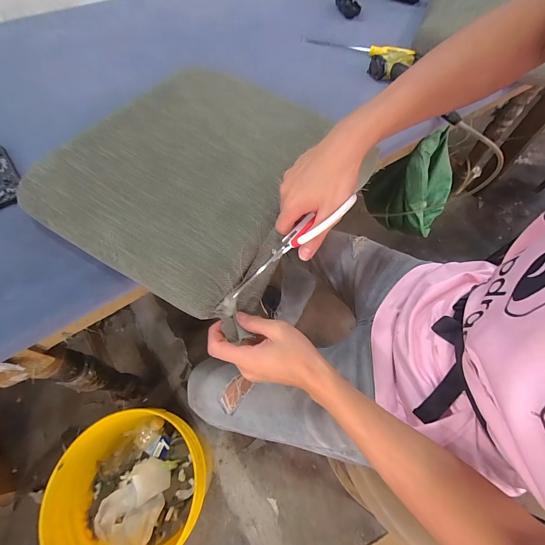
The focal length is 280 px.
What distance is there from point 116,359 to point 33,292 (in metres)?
0.798

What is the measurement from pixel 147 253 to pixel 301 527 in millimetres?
958

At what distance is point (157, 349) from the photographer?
3.691 feet

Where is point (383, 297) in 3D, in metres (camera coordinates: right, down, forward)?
(0.196, 0.044, 0.501)

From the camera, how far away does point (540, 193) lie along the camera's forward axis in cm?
153.3

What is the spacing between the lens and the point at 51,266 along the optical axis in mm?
423

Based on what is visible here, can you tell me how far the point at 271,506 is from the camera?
874 millimetres

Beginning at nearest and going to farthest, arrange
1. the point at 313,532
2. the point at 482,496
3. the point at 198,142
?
the point at 482,496
the point at 198,142
the point at 313,532

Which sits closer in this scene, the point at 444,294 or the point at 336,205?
the point at 336,205

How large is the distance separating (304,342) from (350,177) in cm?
19.8

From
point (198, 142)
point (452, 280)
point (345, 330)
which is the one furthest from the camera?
point (345, 330)

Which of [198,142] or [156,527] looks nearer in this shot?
[198,142]

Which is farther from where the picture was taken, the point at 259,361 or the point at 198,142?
the point at 198,142

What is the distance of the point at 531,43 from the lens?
0.291 m

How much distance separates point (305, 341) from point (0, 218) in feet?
1.727

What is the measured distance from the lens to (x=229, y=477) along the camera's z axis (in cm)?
90.2

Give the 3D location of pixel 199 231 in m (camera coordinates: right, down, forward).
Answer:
(-0.097, -0.055, 0.381)

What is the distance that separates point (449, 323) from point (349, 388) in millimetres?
153

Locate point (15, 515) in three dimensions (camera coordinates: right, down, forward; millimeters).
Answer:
(-765, 722, 845)

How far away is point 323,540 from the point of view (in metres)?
0.838

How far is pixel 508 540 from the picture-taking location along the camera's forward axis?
248mm

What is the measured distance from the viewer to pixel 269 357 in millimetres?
339

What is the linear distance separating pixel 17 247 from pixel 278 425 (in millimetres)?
489
